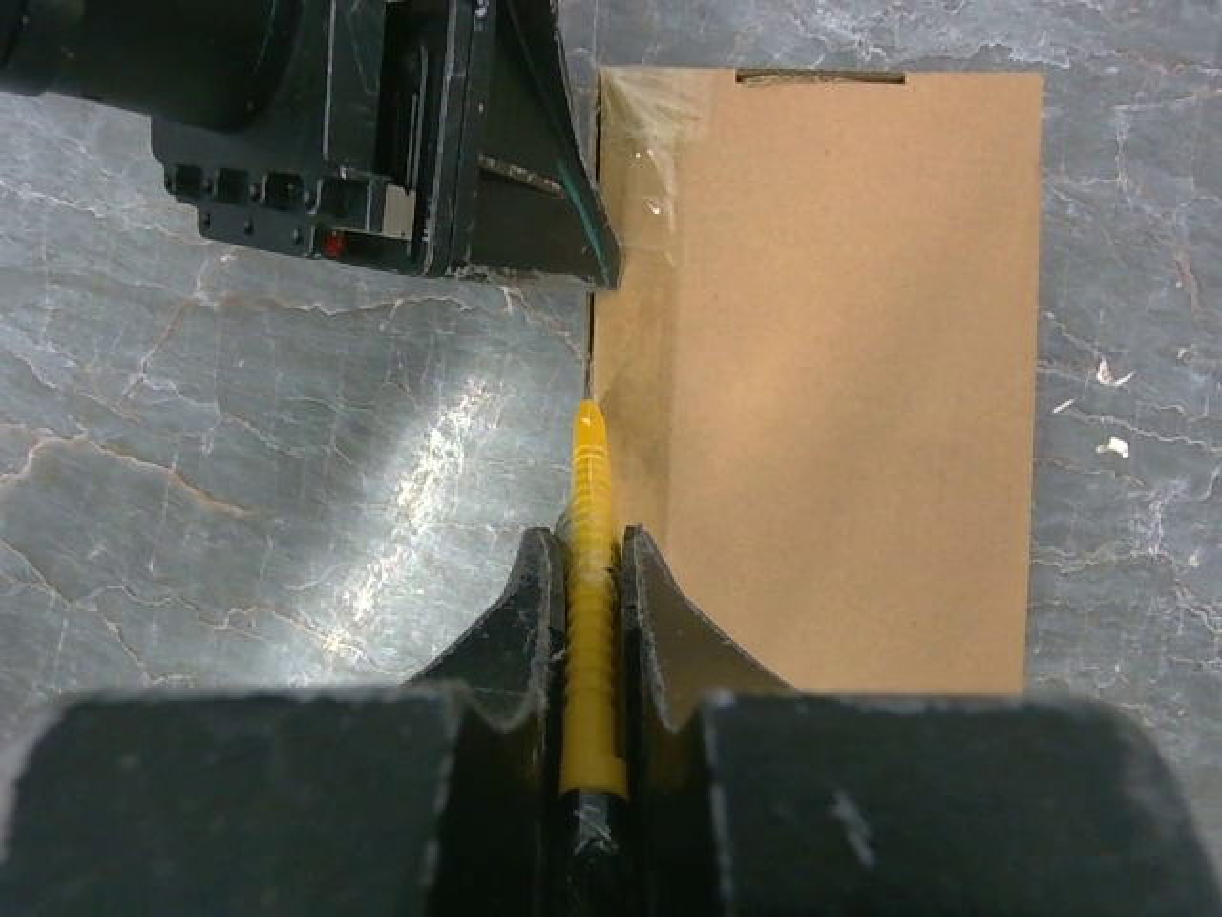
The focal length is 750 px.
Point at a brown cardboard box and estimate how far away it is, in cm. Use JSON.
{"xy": [816, 329], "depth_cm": 22.0}
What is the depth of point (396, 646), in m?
0.26
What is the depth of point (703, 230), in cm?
22.0
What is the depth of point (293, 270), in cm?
25.8
